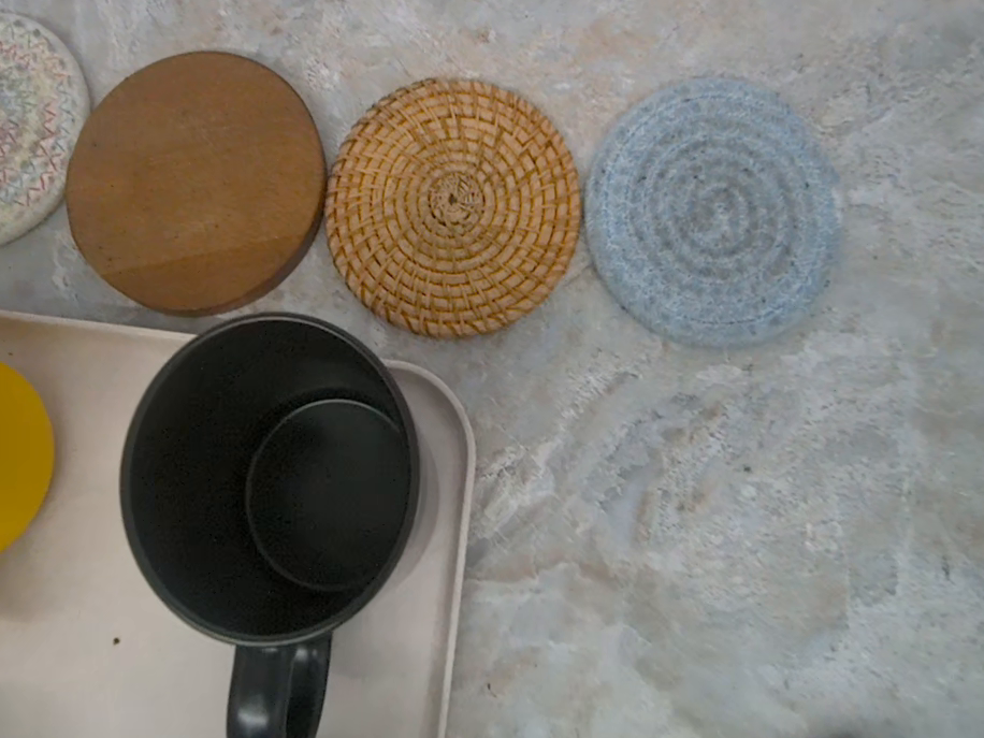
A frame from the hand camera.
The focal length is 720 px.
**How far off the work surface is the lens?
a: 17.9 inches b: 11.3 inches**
b

